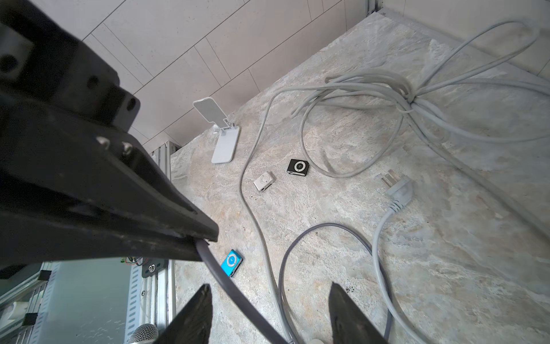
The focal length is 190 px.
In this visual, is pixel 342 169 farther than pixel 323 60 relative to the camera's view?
No

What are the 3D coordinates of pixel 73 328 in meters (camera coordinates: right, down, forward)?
(-0.485, 0.341, 0.480)

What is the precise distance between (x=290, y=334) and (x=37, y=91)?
346mm

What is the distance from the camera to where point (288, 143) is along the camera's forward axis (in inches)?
17.92

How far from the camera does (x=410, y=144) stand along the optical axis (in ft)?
1.10

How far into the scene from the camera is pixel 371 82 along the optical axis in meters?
0.38

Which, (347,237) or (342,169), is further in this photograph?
(342,169)

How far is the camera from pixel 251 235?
1.280ft

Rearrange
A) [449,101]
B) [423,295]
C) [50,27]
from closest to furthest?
[50,27], [423,295], [449,101]

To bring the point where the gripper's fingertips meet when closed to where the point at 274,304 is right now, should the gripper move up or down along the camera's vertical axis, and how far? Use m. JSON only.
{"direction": "down", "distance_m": 0.132}

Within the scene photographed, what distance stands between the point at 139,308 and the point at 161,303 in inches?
2.64

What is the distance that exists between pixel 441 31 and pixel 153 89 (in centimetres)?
69.6

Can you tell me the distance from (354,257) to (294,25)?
0.56 meters

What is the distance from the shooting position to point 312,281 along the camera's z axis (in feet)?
1.01

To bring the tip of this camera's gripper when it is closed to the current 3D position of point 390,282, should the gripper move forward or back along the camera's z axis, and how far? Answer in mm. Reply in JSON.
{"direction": "forward", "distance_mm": 171}

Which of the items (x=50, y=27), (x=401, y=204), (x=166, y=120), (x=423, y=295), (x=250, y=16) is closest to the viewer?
(x=50, y=27)

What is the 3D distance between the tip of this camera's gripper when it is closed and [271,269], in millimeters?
266

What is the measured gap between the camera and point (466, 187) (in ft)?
0.91

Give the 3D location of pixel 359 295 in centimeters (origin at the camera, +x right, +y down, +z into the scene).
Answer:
(13.3, 15.0, 27.5)

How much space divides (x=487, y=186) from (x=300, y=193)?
269 mm

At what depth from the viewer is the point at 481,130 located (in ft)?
0.99

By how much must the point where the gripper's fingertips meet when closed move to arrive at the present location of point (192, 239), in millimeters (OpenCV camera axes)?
(-41, -21, 10)

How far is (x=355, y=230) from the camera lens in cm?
31.3

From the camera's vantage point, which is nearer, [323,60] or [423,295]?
[423,295]

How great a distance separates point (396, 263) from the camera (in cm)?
27.3

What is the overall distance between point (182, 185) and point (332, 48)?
0.55 meters

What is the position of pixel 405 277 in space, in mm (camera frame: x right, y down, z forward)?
(190, 121, 262)
